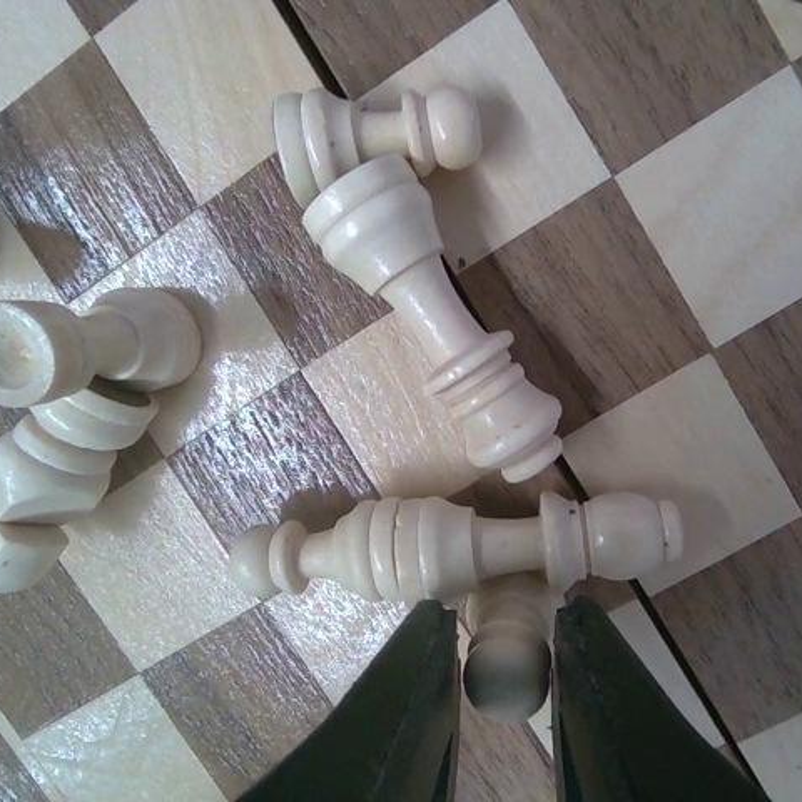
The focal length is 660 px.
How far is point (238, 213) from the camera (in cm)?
10.4
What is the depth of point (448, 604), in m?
0.10
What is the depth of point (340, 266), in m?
0.09
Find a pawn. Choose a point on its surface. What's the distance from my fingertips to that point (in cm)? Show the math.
Where the fingertips would meet: at (504, 632), depth ≈ 9.5 cm
Pawn: at (326, 134), depth ≈ 8.7 cm
Forward = object depth - fingertip depth = 8.7 - 9.5 = -0.8 cm
Right of the fingertips ≈ -2.4 cm
Down from the fingertips ≈ -6.9 cm
Straight-line distance = √(forward² + right² + down²) = √((-0.8)² + (-2.4)² + (-6.9)²) = 7.3 cm
